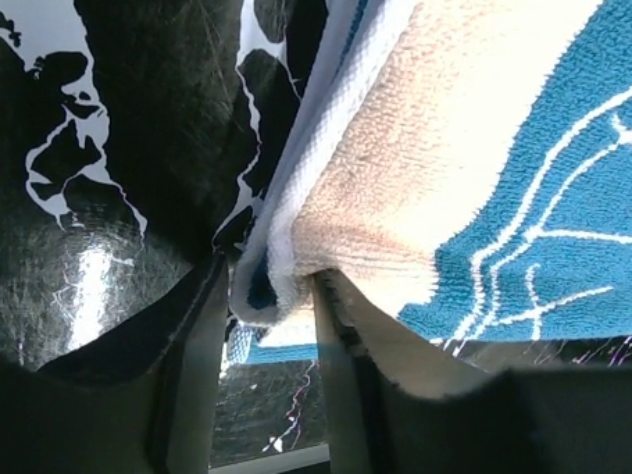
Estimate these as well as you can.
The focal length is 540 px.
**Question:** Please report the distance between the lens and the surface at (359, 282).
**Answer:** approx. 15.2 cm

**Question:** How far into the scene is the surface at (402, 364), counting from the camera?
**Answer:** approx. 8.0 cm

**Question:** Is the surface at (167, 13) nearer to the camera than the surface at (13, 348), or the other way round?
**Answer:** the surface at (167, 13)

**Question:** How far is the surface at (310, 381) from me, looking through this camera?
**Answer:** approx. 21.3 cm

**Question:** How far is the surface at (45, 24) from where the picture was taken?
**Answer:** approx. 9.2 cm

